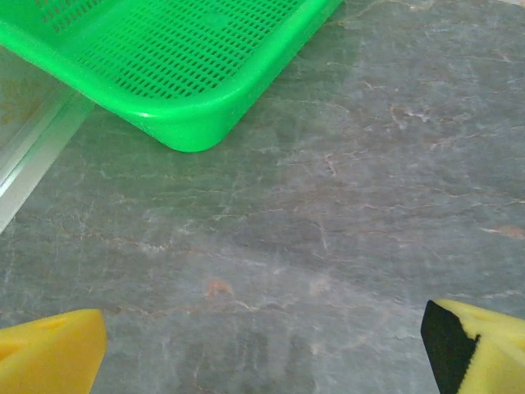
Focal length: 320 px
Prompt: Would the gripper still be short of the green basket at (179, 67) after advancing 25 inches in the direction it points?
Response: No.

Prompt: pointing line of jaws within 1.9 inches of the green basket
Response: No.

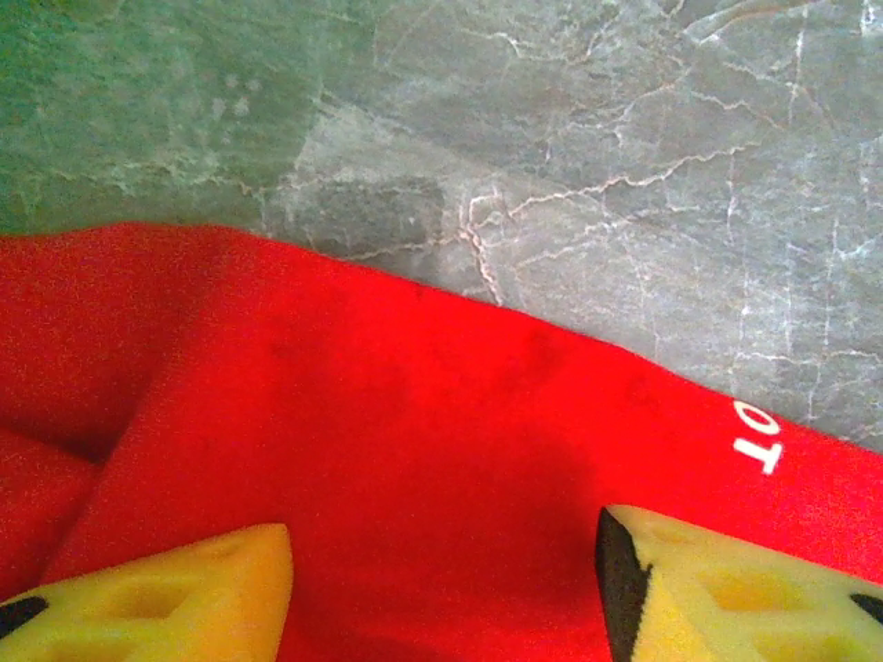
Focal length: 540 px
Prompt: pointing line of jaws within 1 inch of the red cloth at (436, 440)
Response: Yes.

